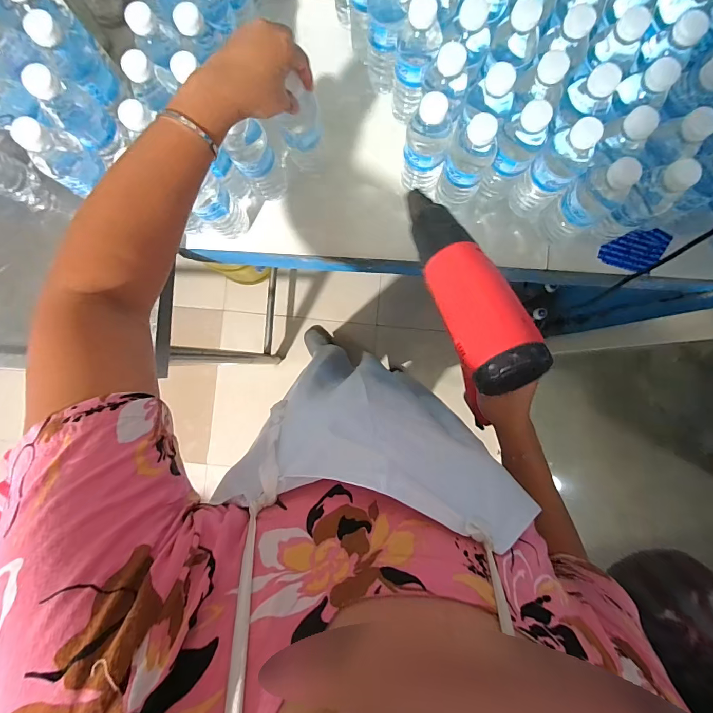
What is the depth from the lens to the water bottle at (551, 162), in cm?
48.1
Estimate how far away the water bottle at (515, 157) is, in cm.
48.4
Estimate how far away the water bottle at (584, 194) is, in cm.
47.8
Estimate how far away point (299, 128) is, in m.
0.47
